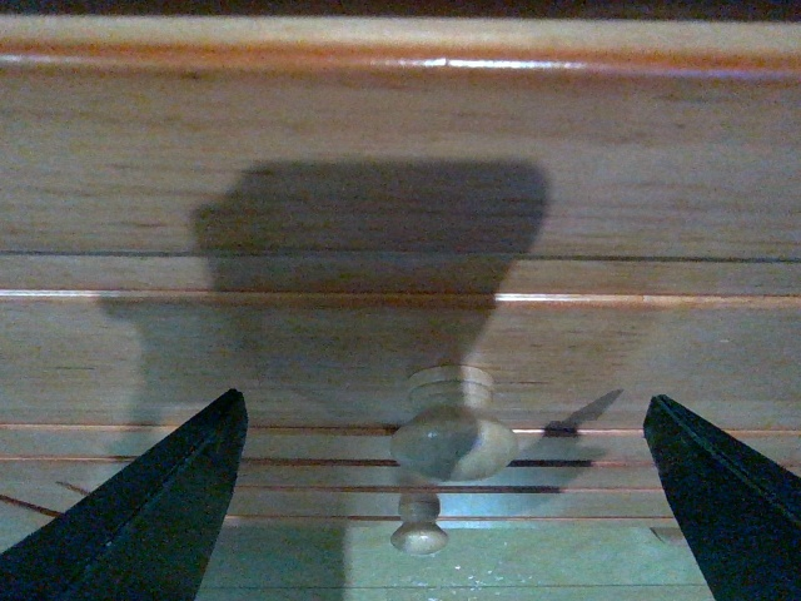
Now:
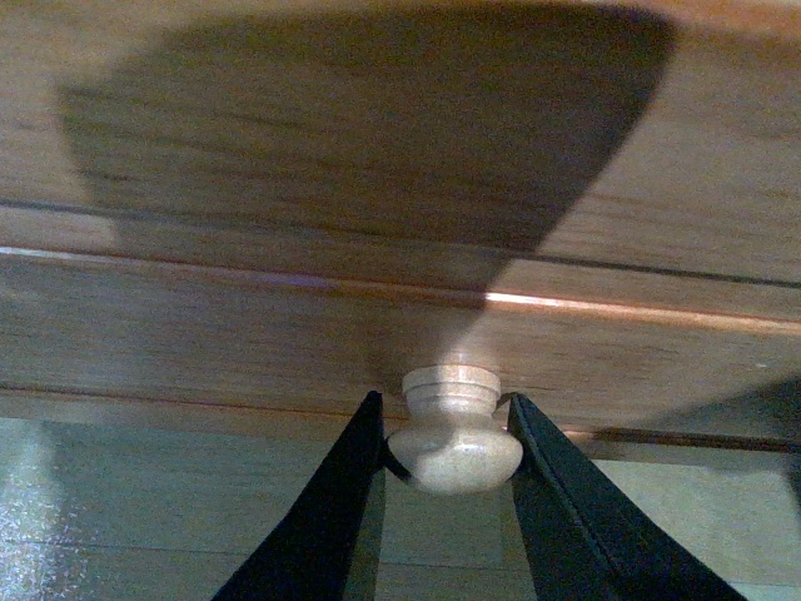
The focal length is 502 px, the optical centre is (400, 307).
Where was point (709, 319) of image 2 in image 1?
moved
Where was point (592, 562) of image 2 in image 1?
on the gripper
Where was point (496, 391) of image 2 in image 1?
moved
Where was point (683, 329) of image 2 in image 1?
moved
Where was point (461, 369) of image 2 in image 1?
moved
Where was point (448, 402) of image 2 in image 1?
moved
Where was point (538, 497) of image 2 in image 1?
on the gripper
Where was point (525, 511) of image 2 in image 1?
on the gripper
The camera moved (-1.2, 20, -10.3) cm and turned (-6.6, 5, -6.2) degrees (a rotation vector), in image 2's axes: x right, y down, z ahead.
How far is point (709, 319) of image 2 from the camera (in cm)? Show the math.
Same point in image 1: it moved, so can't triangulate
Estimated depth ≈ 7.3 cm
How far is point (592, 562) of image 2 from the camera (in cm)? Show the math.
Same point in image 1: it moves with the camera, so can't triangulate
Estimated depth ≈ 6.4 cm
